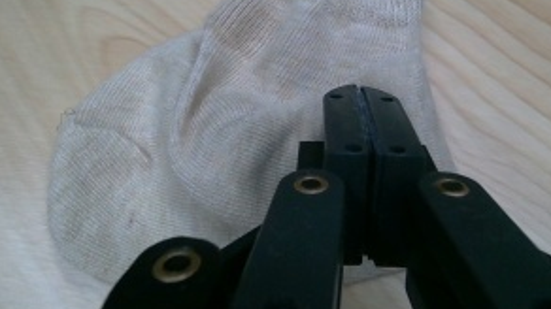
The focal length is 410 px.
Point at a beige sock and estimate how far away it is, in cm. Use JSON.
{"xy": [178, 140], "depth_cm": 9.1}
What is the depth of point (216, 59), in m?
0.102
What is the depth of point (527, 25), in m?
0.141
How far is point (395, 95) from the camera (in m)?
0.104
